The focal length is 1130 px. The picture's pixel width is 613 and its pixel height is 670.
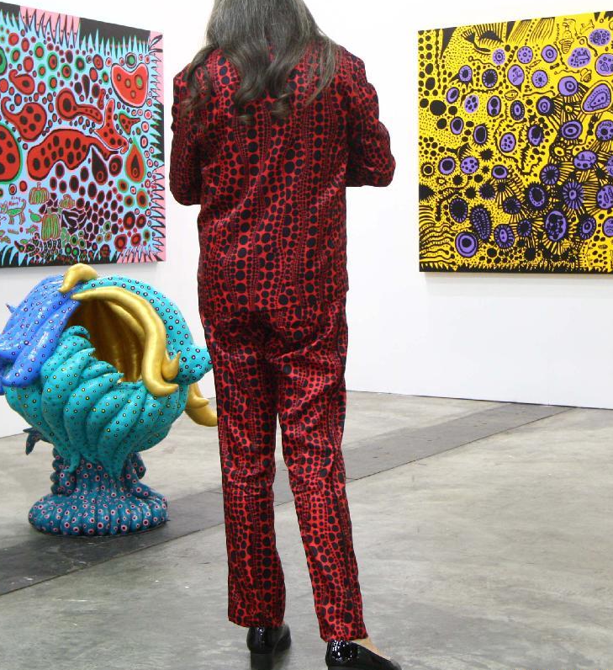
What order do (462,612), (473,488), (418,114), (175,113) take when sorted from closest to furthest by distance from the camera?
1. (175,113)
2. (462,612)
3. (473,488)
4. (418,114)

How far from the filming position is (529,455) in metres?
5.15

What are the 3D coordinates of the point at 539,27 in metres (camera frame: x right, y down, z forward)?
(1.35, -1.78, 6.55)

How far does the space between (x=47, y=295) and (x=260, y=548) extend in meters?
1.63

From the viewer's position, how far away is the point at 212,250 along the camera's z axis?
8.17ft

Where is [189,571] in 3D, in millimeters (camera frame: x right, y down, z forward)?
(-353, 716, 3422)

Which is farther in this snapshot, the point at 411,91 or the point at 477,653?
the point at 411,91

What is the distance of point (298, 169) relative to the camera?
2425 millimetres

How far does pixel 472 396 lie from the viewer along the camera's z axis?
7.00 meters

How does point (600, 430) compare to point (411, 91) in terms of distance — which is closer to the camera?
point (600, 430)

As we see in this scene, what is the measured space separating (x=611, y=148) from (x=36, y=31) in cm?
322

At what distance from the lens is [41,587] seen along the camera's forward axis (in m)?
3.29

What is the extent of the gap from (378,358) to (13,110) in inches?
112

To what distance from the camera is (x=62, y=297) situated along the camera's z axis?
3.83m

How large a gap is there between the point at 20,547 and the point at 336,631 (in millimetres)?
1632

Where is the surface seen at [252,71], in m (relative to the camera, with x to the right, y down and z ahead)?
(-0.11, -0.56, 2.39)

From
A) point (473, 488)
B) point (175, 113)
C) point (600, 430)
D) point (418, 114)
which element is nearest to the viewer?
point (175, 113)

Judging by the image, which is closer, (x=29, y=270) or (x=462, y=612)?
(x=462, y=612)

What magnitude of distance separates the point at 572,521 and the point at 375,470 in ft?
3.57

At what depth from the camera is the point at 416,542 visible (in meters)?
3.72

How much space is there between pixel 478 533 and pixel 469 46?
382 centimetres

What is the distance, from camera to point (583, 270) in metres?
6.51

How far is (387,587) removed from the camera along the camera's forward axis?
3.24 m
